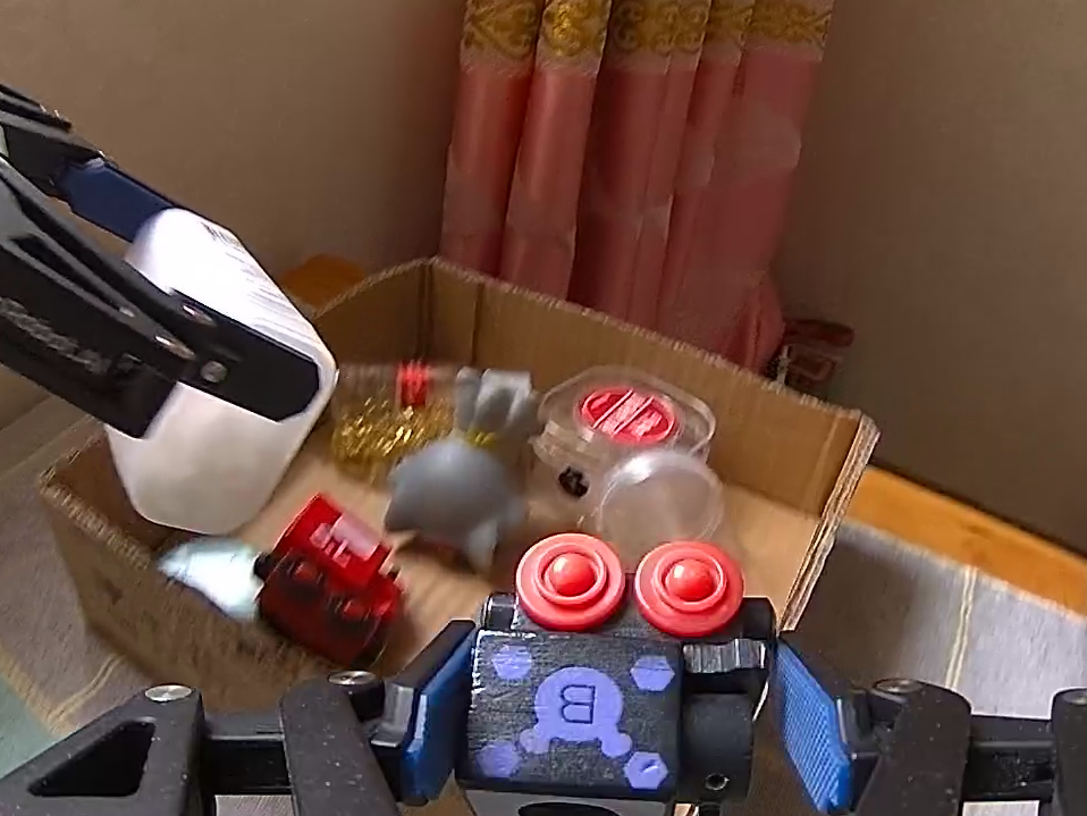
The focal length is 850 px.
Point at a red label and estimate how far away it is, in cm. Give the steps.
Pixel: (629, 414)
Edge pixels: (582, 400), (676, 430)
Apparent size = √((676 - 582)² + (430 - 400)²) = 99 px
Actual size ≈ 4.5 cm
Depth = focal length · actual size / apparent size = 850 · 4.5 / 99 = 38.6 cm
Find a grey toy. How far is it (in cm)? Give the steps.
Pixel: (458, 491)
Edge pixels: (436, 543), (512, 372)
Apparent size = √((512 - 436)² + (543 - 372)²) = 187 px
Actual size ≈ 7.5 cm
Depth = focal length · actual size / apparent size = 850 · 7.5 / 187 = 34.1 cm
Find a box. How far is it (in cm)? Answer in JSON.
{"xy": [785, 455], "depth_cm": 40.8}
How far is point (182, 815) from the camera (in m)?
0.064
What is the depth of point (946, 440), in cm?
128.1
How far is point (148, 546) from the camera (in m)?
0.311
